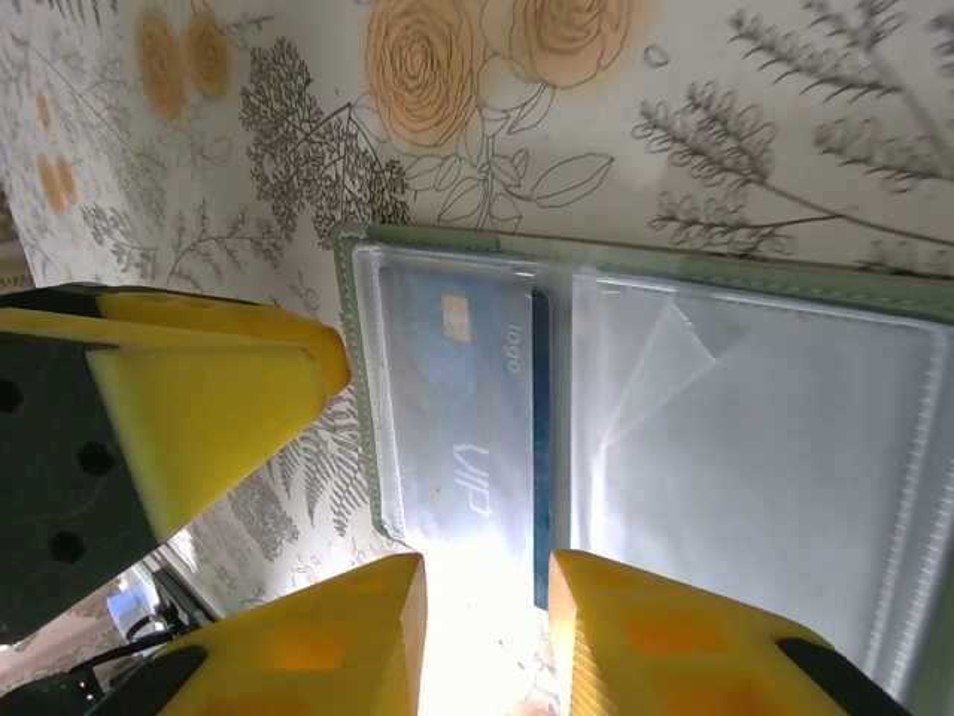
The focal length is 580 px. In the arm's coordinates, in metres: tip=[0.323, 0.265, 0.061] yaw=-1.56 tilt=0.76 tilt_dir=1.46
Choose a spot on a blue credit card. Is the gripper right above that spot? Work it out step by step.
Blue credit card: pixel (462, 433)
Where the gripper would land: (638, 463)
Gap right in the picture ≈ -0.052 m
Gap up in the picture ≈ -0.009 m (measured in the arm's xy plane; from this camera angle, the point appears above the landing spot)
Picture right, in the arm's axes = (cos(yaw), sin(yaw)) = (cos(-1.56), sin(-1.56)) = (0.011, -1.000)
Picture up, in the arm's axes = (-sin(yaw), cos(yaw)) = (1.000, 0.011)
Move = gap right × picture right + gap up × picture up = -0.052 × (0.011, -1.000) + (-0.009) × (1.000, 0.011) = (-0.010, 0.052) m
Target = tip + move = (0.323, 0.265) + (-0.010, 0.052) = (0.313, 0.317) m
Distance to move = √((-0.010)² + 0.052²) = 0.053 m
Lined up (within 0.02 m)? 0.053 ≥ 0.02, so no
